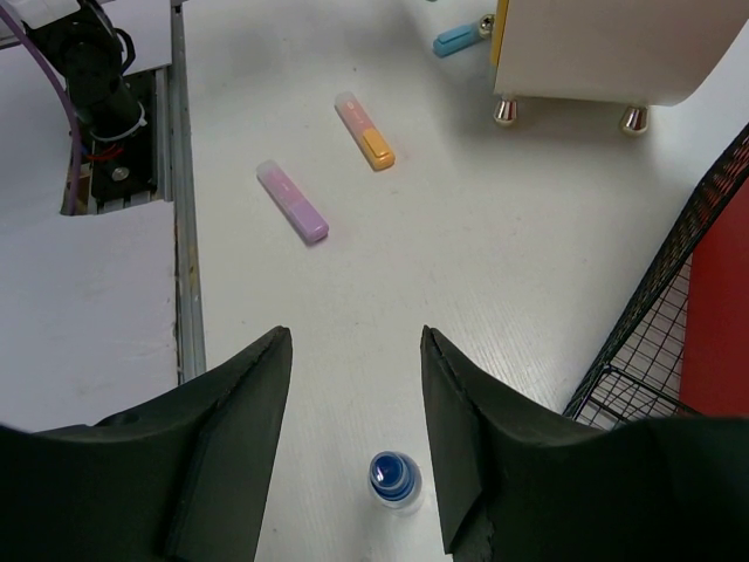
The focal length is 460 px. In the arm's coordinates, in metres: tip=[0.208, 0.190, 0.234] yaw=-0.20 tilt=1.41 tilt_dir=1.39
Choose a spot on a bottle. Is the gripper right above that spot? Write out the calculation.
Bottle: pixel (394, 479)
Where the gripper would land: (392, 459)
Offset right in the image ≈ 0.008 m
Offset up in the image ≈ -0.029 m
Image right, in the arm's axes = (cos(yaw), sin(yaw)) = (cos(-0.20), sin(-0.20)) = (0.980, -0.199)
Image up, in the arm's axes = (-sin(yaw), cos(yaw)) = (0.199, 0.980)
Move = offset right × image right + offset up × image up = 0.008 × (0.980, -0.199) + (-0.029) × (0.199, 0.980) = (0.002, -0.030) m
Target = tip + move = (0.208, 0.190) + (0.002, -0.030) = (0.210, 0.160) m
Distance to move = √(0.002² + (-0.030)²) = 0.030 m
Lined up (within 0.02 m)? 0.030 ≥ 0.02, so no
